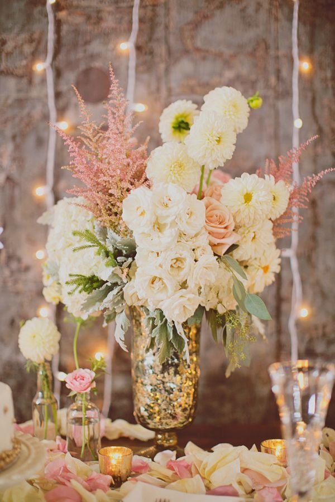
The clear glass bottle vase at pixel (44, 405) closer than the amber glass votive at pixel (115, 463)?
no
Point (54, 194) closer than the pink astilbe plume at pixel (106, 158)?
no
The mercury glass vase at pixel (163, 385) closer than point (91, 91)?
yes
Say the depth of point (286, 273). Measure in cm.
165.3
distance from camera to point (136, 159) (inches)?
49.9
